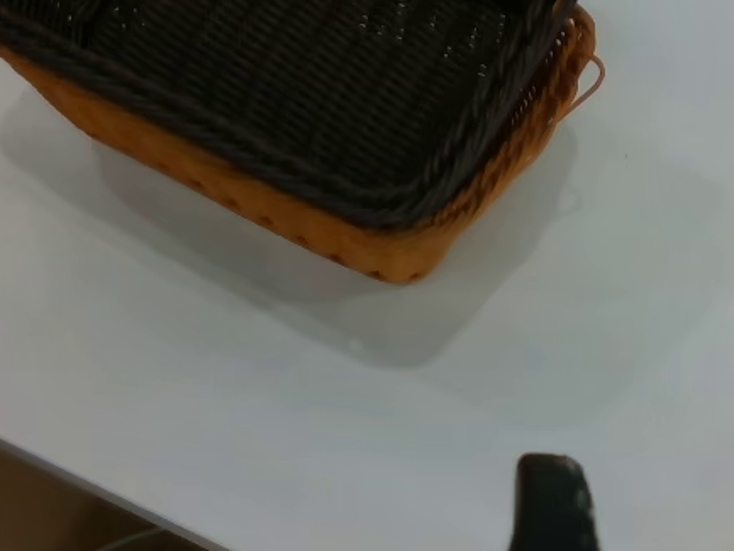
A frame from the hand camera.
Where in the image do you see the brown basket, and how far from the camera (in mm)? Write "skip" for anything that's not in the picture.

299,211, 488 mm

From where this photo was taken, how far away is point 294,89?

562 mm

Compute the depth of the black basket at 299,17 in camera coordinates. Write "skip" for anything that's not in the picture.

588 mm

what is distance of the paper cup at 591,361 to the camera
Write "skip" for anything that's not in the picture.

skip

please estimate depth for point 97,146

610 mm

